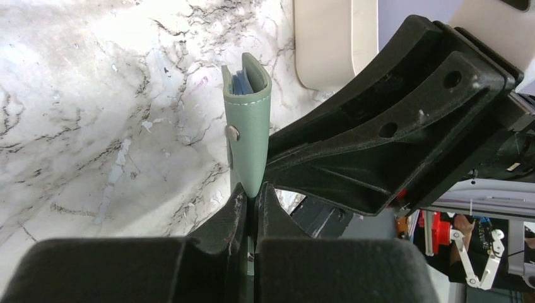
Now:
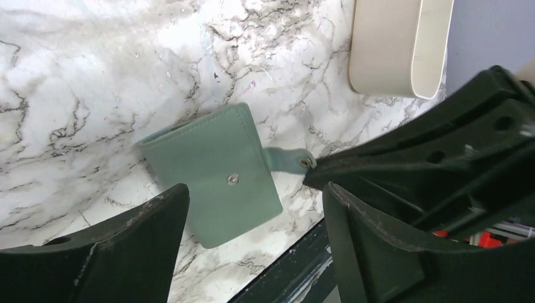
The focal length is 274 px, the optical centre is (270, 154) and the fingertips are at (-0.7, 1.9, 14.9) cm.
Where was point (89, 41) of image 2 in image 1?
[17, 29]
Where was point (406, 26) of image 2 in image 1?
[342, 21]
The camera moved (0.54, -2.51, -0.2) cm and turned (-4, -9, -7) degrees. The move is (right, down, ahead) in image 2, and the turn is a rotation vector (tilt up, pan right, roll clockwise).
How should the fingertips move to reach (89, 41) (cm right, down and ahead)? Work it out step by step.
Match in image 1: (17, 29)
Lens distortion: small
Without the rotation = (17, 29) rotated by (4, 9, 7) degrees = (96, -4)
Shift in y = -4 - 41 = -45 px
Pixels from centre = -4 - 154 = -158 px
Depth = (focal length · move down - pixels from centre · move ahead) / shift = (274 · (-2.51) - (-158) · (-0.2)) / (-45) = (-687.74 - 31.6) / (-45) = -719.34 / (-45) = 16.0 cm
Right of the camera ≈ -10.7 cm
Down from the camera ≈ -6.7 cm
Offset = (right, down, depth) - fingertips = (-10.7, -6.7, 16.0) - (-0.7, 1.9, 14.9) = (-10.0, -8.6, 1.1) cm
Would the fingertips close on that exact spot? no
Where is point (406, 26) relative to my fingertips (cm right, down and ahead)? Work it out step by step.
Match in image 1: (342, 21)
Lens distortion: small
Without the rotation = (342, 21) rotated by (4, 9, 7) degrees = (413, 1)
Shift in y = 1 - 26 = -25 px
Pixels from centre = 1 - 154 = -153 px
Depth = (focal length · move down - pixels from centre · move ahead) / shift = (274 · (-2.51) - (-153) · (-0.2)) / (-25) = (-687.74 - 30.6) / (-25) = -718.34 / (-25) = 28.7 cm
Right of the camera ≈ 14.4 cm
Down from the camera ≈ -13.7 cm
Offset = (right, down, depth) - fingertips = (14.4, -13.7, 28.7) - (-0.7, 1.9, 14.9) = (15.1, -15.6, 13.8) cm
Would the fingertips close on that exact spot? no
